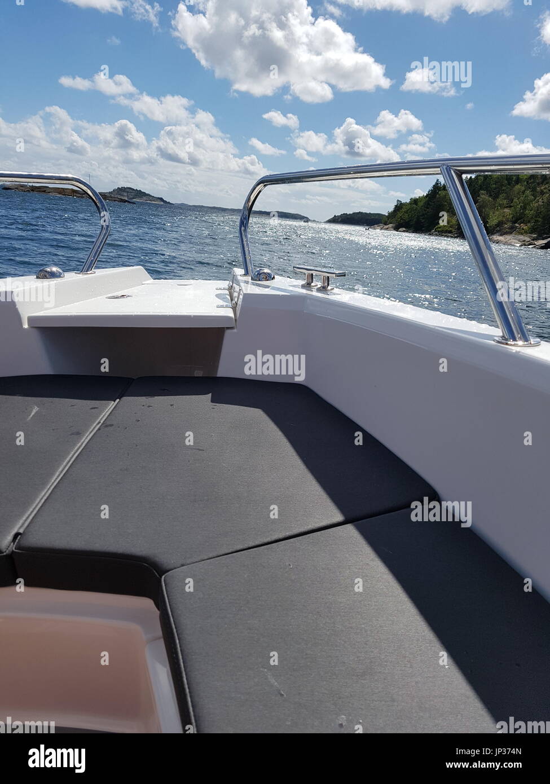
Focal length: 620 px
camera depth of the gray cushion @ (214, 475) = 1.22m
